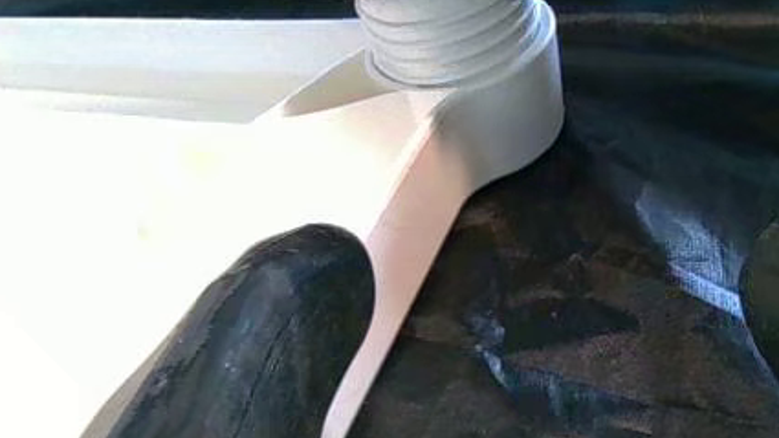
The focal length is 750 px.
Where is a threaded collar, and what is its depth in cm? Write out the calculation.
Pixel: (451, 44)
Edges: (373, 46), (540, 10)
Size in pixels = √((540 − 373)² + (46 − 10)²) = 171 px
Real size ≈ 4.5 cm
Distance from the camera = focal length × real size ÷ size in pixels = 750 × 4.5 ÷ 171 = 19.7 cm
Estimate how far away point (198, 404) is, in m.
0.062
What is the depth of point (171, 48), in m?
0.263
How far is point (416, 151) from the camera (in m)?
0.177
